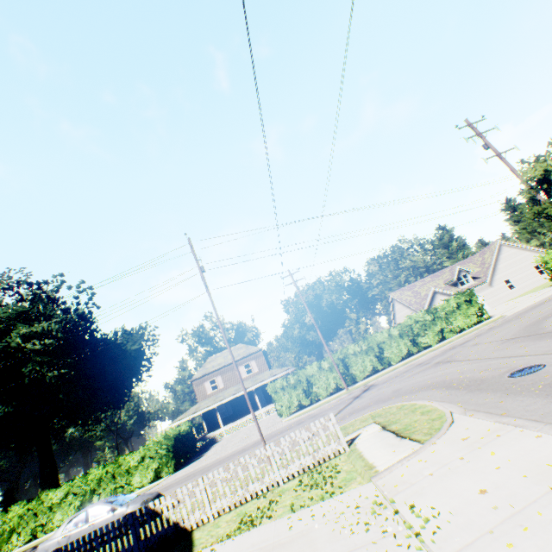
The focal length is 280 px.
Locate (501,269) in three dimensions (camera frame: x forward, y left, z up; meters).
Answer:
(38.38, -31.36, 0.90)

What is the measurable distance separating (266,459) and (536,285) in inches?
1792

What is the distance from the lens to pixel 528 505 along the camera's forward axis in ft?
13.0

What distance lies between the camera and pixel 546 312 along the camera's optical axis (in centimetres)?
1722

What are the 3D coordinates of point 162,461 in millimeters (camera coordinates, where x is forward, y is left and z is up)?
(23188, 9529, -15543)

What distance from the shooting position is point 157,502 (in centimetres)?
927

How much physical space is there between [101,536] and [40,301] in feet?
168

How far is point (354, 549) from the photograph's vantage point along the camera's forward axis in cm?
463

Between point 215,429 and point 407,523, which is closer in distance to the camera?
point 407,523

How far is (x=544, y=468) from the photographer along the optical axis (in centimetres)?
451

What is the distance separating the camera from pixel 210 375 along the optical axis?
124 ft

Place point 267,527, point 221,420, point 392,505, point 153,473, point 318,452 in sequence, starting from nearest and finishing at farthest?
point 392,505 < point 267,527 < point 318,452 < point 153,473 < point 221,420

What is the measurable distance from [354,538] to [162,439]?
26.1m

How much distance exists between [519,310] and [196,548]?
92.5 feet

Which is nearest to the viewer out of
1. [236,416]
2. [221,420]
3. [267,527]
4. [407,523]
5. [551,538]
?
[551,538]

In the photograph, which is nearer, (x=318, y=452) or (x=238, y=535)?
(x=238, y=535)

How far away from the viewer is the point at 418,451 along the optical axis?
698cm

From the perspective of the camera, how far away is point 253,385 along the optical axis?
1339 inches

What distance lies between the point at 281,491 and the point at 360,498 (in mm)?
3698

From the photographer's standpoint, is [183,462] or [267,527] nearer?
[267,527]

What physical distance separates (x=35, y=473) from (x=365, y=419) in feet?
362

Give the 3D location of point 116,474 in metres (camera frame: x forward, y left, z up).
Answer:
(22.97, 13.31, -16.54)

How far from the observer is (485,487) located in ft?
15.4
